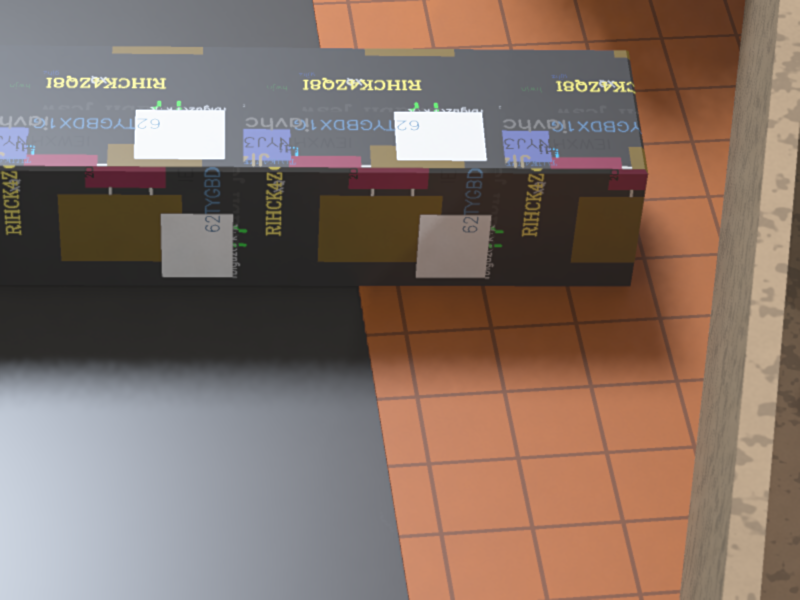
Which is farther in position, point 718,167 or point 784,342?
point 718,167

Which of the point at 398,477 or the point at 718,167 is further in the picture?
the point at 718,167

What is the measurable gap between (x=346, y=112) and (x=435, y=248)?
0.123 ft

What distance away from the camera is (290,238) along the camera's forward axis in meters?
0.612

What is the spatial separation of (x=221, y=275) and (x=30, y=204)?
0.159 feet

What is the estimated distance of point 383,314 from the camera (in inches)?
24.37

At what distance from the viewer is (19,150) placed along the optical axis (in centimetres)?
59.6

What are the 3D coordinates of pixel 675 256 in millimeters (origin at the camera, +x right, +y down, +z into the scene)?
(66, -10, 637)

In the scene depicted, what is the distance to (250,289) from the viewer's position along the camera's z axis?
2.048ft

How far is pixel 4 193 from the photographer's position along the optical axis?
0.598 meters

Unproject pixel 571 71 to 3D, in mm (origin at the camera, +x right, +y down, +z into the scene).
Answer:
(40, -54, 625)

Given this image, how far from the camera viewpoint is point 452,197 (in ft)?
1.984

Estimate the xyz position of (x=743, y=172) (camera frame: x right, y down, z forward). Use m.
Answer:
(0.073, -0.027, 0.563)

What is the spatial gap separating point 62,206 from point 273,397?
64 millimetres

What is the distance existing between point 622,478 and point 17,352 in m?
0.140

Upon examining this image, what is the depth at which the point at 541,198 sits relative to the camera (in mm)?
606

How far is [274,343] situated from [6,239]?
66 mm

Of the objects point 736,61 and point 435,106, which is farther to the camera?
point 736,61

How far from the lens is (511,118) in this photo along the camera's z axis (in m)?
0.612

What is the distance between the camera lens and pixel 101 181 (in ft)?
1.956

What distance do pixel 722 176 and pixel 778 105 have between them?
16.4 centimetres
